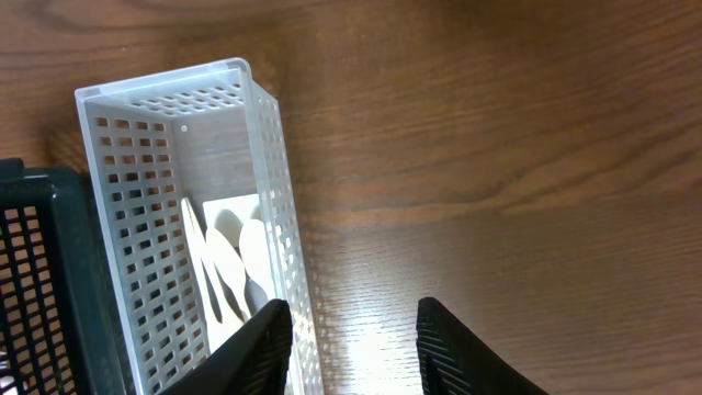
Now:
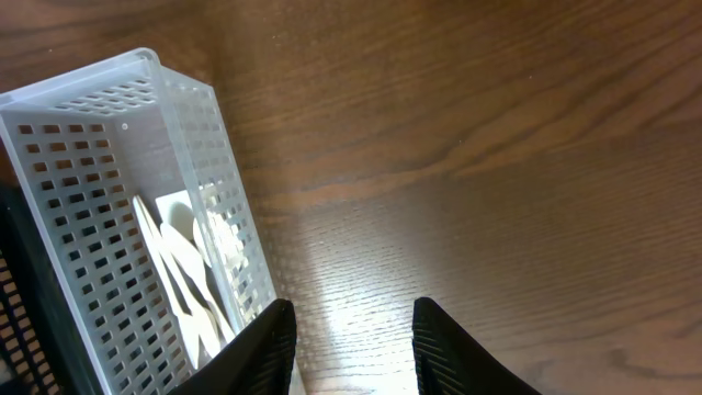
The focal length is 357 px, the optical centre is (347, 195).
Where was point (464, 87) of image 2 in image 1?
[524, 128]
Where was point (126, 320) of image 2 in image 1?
[164, 322]
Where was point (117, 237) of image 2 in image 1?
[164, 237]
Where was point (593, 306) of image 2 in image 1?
[632, 358]
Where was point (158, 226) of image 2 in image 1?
[204, 230]
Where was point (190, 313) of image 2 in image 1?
[221, 321]
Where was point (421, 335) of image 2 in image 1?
on the gripper
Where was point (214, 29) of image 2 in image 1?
[287, 46]
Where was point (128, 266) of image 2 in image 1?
[171, 267]
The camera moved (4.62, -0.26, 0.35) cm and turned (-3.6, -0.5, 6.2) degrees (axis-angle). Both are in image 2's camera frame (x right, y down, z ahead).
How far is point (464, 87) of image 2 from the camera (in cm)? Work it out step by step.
Match in image 1: (524, 128)
Lens distortion: small
With the camera's turn undone = (524, 128) rotated by (3.6, 0.5, -6.2) degrees = (521, 85)
Shift in x = 521 - 464 = 57 px
Pixels from centre = 521 - 347 = 174 px
Depth = (focal length * move right - pixels from centre * move ahead) / shift = (357 * 4.62 - 174 * 0.35) / 57 = (1649.34 - 60.9) / 57 = 1588.44 / 57 = 27.9 cm
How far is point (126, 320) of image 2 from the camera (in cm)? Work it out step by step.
Match in image 1: (164, 322)
Lens distortion: small
With the camera's turn undone = (164, 322) rotated by (3.6, 0.5, -6.2) degrees = (185, 315)
Shift in x = 185 - 126 = 59 px
Pixels from centre = 185 - 347 = -162 px
Depth = (focal length * move right - pixels from centre * move ahead) / shift = (357 * 4.62 - (-162) * 0.35) / 59 = (1649.34 - (-56.7)) / 59 = 1706.04 / 59 = 28.9 cm
